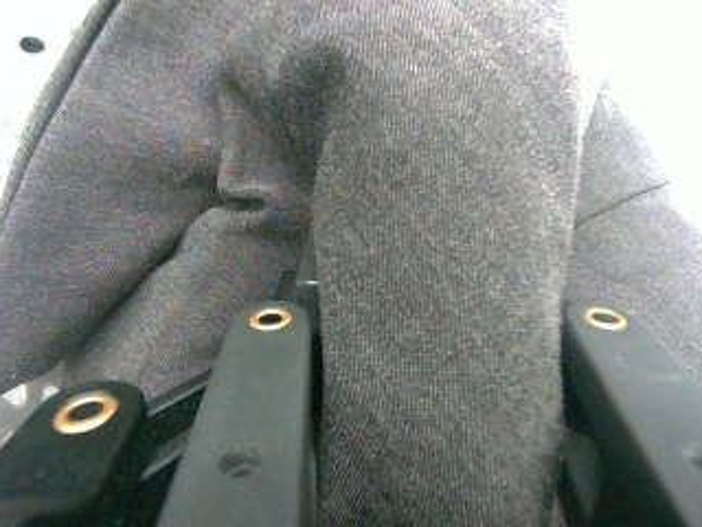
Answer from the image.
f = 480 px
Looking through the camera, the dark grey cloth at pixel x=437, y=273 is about 7.4cm away.
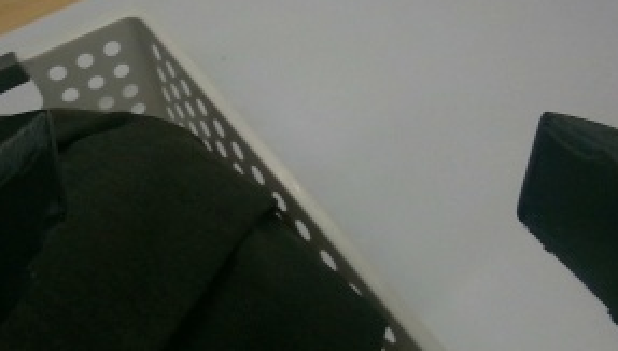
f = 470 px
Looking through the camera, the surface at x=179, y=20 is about 35.8cm away.
